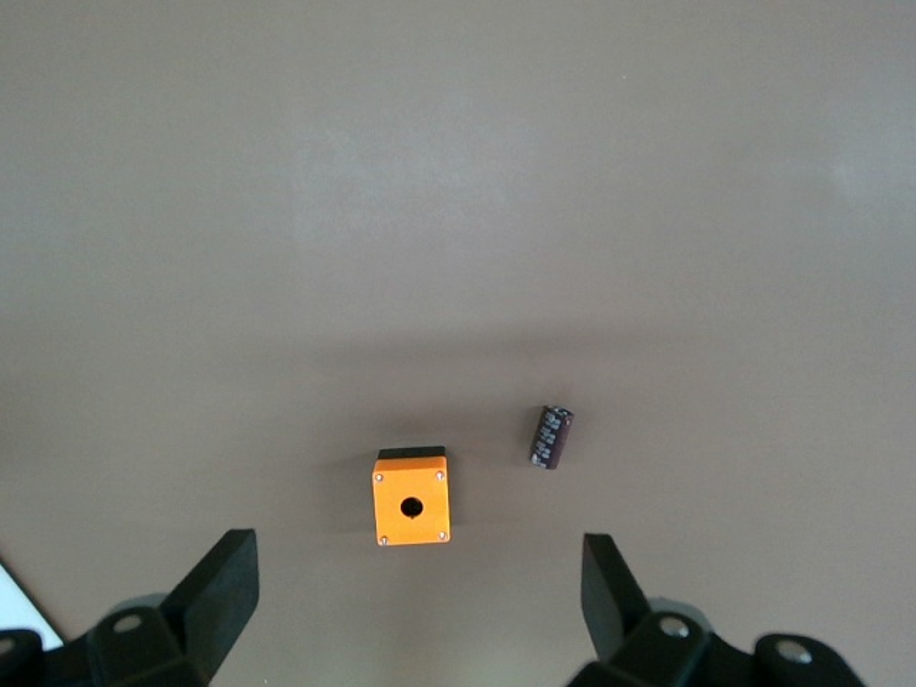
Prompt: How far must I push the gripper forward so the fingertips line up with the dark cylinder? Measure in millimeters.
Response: 400mm.

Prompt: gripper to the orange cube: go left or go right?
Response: Left.

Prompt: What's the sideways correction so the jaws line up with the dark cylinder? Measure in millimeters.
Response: Right 112mm.

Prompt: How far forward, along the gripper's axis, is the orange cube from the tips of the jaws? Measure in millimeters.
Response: 369mm.

